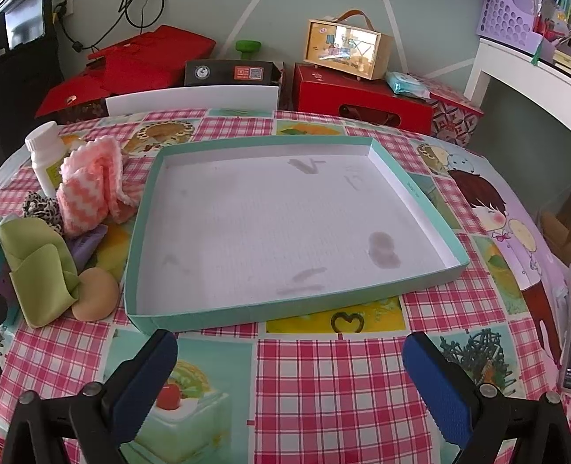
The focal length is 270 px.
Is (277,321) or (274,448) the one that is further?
(277,321)

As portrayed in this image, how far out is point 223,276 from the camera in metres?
0.217

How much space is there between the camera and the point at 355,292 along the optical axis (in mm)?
188

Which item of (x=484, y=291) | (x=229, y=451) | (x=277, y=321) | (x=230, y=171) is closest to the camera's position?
(x=229, y=451)

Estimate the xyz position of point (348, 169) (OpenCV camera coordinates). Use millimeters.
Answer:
(84, -83, 346)

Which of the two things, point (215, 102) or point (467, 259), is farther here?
point (215, 102)

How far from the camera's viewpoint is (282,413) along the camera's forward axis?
0.479 ft

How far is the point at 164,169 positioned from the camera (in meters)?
0.307

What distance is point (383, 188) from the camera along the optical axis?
325 mm

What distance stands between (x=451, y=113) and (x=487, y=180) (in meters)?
0.324

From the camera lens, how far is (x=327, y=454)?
0.126 m

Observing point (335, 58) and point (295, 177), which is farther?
point (335, 58)

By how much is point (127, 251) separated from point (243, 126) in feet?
0.923

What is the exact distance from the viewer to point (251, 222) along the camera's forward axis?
0.263 metres

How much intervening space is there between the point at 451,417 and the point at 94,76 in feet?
2.918

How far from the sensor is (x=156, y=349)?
3.27 inches

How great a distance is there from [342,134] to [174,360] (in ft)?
1.374

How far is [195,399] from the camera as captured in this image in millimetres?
147

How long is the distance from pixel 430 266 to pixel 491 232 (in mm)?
151

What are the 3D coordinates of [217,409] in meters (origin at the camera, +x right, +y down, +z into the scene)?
(-0.045, 0.114, 0.144)

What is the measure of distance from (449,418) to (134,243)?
23.4cm

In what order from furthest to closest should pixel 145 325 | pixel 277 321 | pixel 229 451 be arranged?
1. pixel 277 321
2. pixel 145 325
3. pixel 229 451

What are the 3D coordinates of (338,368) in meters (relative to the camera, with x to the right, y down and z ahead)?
(0.038, 0.096, 0.171)
